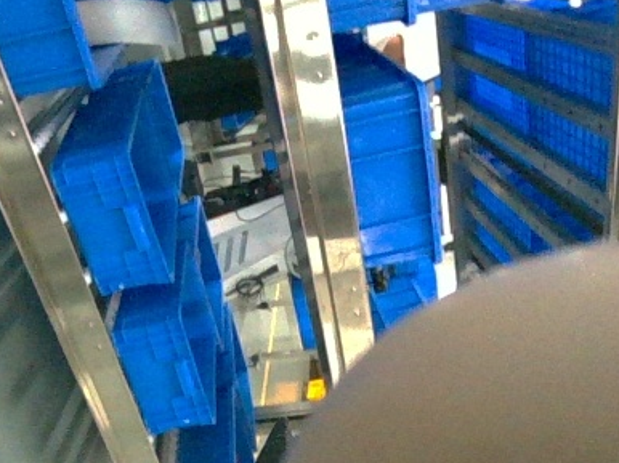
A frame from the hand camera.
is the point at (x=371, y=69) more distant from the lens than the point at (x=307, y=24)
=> Yes
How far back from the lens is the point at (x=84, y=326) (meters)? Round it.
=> 1.3
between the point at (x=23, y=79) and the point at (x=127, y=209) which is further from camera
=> point at (x=127, y=209)
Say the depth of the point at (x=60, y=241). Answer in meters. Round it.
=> 1.2
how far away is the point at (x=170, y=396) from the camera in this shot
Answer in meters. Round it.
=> 1.5
